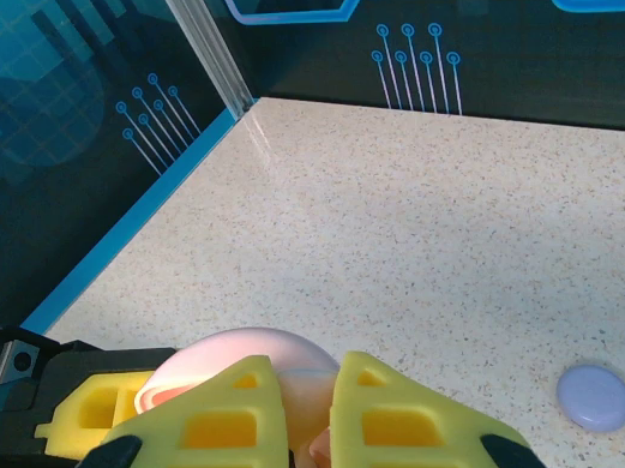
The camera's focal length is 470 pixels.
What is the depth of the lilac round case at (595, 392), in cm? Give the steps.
Real size ≈ 4.8 cm
Edges: (595, 365), (595, 431)
Size in pixels = 431 − 365 = 66 px
Depth = focal length × real size ÷ size in pixels = 470 × 4.8 ÷ 66 = 34.2 cm
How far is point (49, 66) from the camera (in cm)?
64.8
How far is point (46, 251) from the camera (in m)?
0.698
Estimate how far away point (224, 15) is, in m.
0.771
